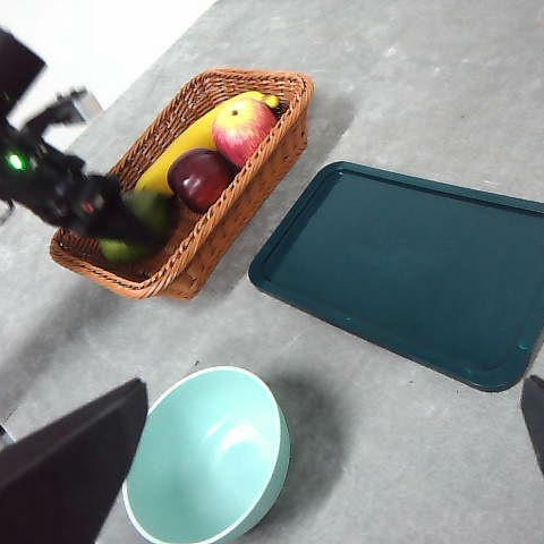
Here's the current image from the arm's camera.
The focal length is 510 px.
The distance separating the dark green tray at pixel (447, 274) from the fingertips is 30.1 cm.
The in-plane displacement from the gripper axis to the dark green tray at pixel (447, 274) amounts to 9.0 cm right and 7.9 cm down.
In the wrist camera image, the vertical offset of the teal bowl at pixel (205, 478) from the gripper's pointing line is 21.2 cm down.
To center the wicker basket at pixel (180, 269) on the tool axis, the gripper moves 13.5 cm left and 8.9 cm down.
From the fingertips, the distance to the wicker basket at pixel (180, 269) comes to 35.3 cm.
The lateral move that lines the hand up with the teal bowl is 9.7 cm left.
